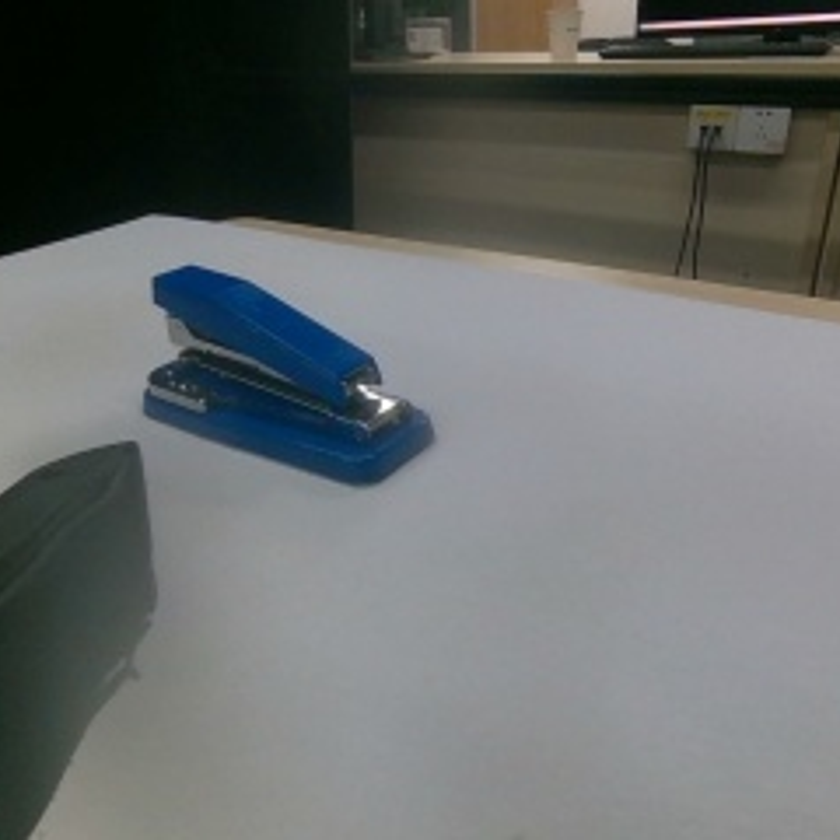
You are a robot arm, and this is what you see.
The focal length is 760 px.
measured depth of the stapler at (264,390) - 31.4 cm.
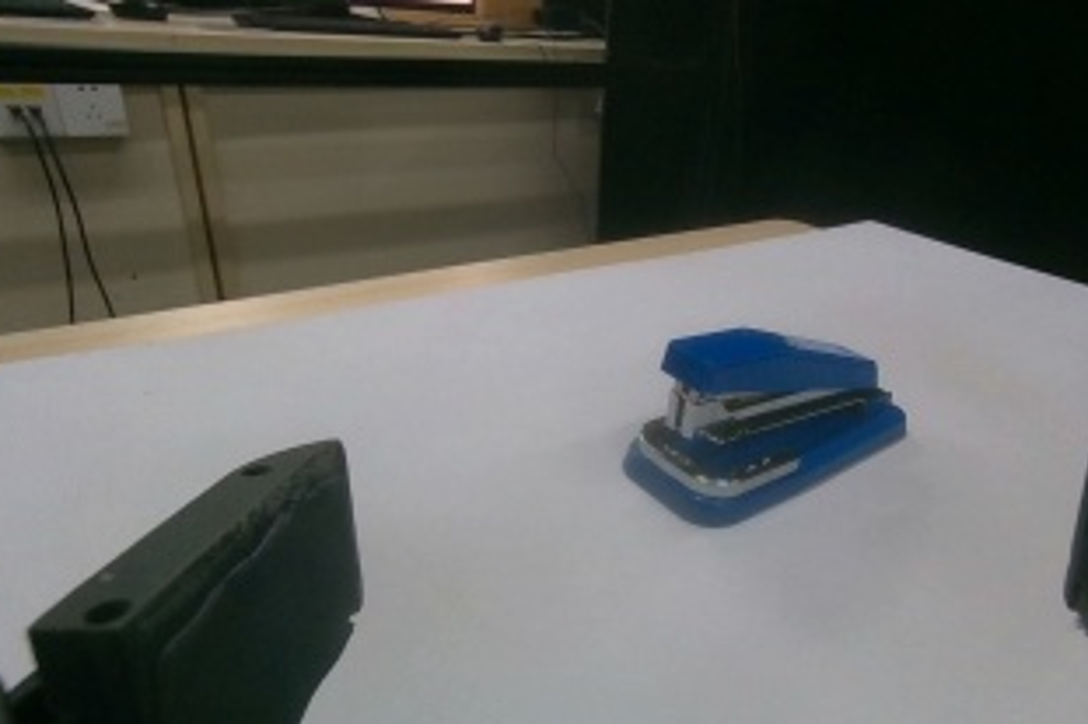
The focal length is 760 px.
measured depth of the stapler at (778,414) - 30.5 cm.
